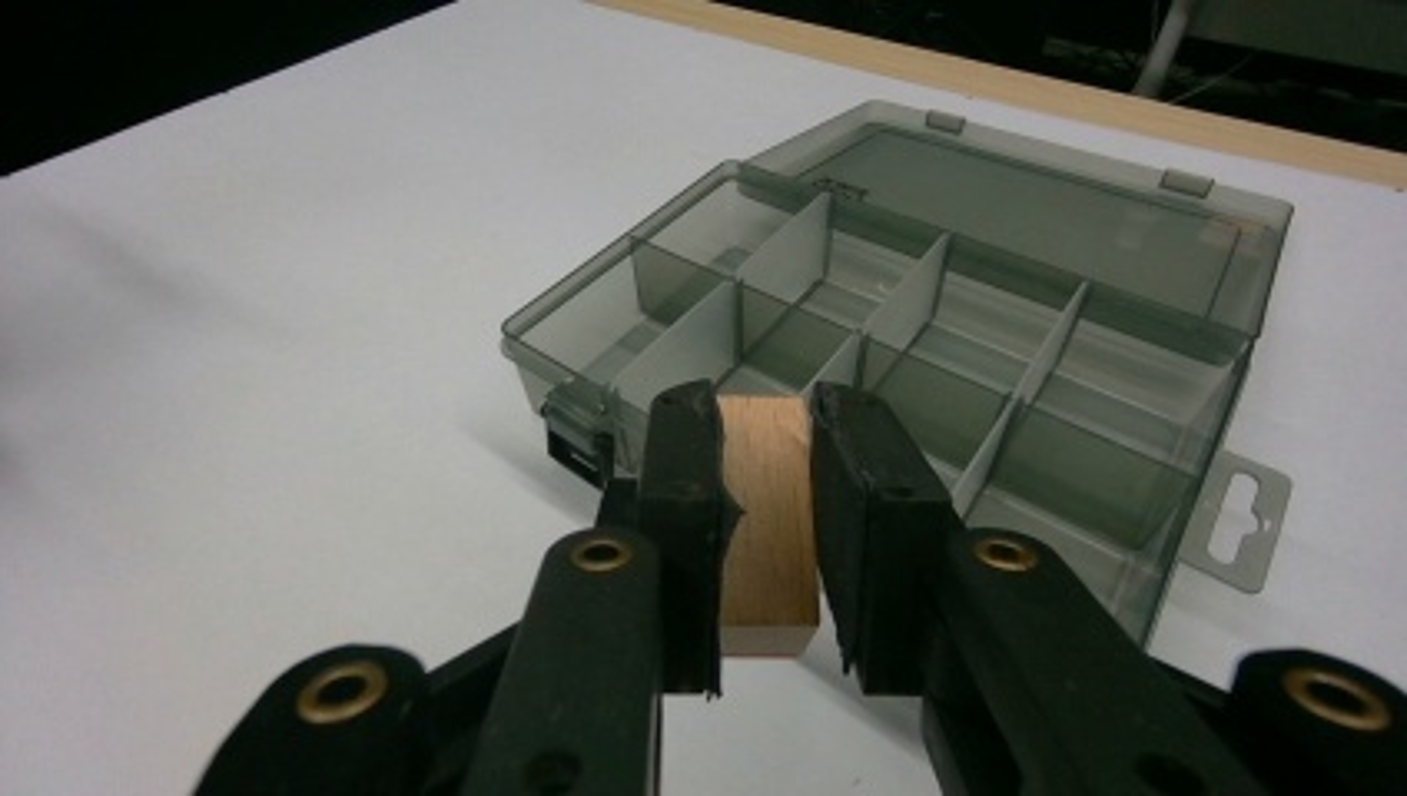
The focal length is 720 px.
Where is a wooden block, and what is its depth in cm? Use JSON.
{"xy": [768, 499], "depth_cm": 9.4}
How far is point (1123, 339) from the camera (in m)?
0.25
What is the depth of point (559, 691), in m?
0.05
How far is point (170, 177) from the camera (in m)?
0.40
